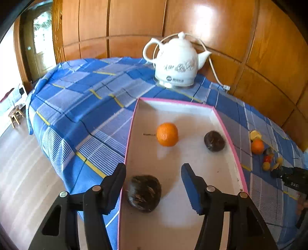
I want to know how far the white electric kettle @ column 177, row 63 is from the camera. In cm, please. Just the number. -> 30.8
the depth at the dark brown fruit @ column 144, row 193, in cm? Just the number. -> 12.3
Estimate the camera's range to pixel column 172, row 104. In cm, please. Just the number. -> 26.8
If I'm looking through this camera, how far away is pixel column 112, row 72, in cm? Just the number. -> 44.2
